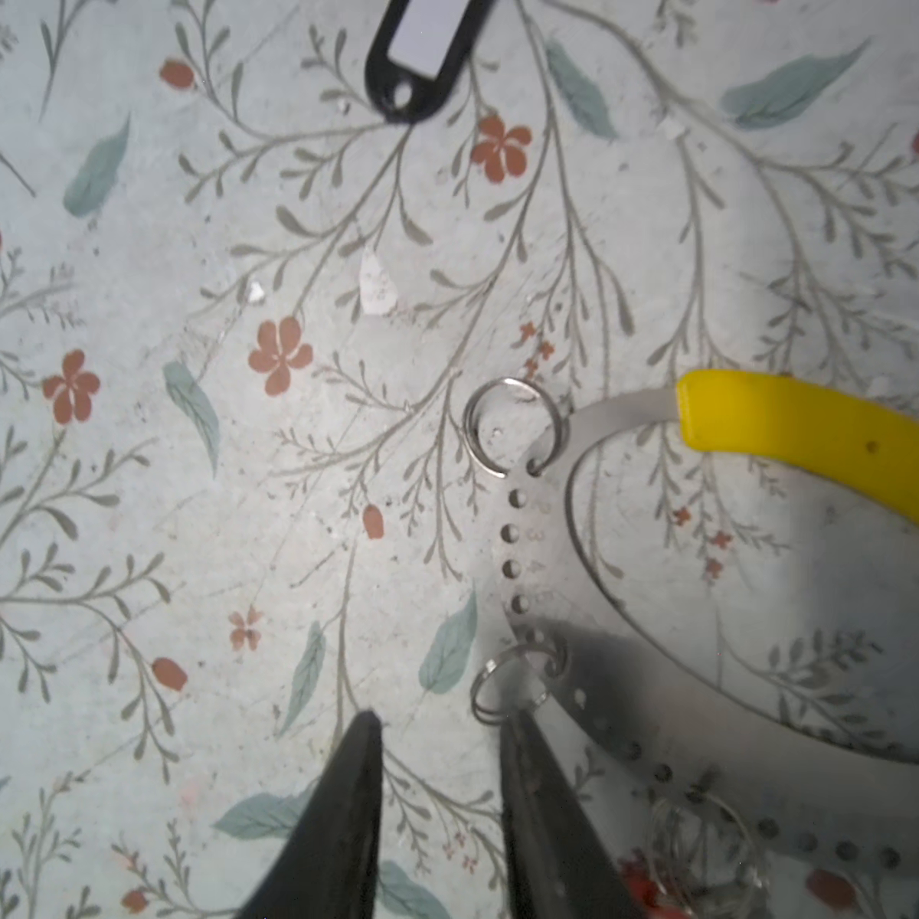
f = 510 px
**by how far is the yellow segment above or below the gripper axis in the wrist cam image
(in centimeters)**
up: 3.9

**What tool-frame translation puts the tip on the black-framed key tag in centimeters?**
left: 0.2; up: 11.7; forward: 9.5

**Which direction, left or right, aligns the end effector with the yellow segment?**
right

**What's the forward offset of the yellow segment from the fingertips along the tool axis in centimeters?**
3.9

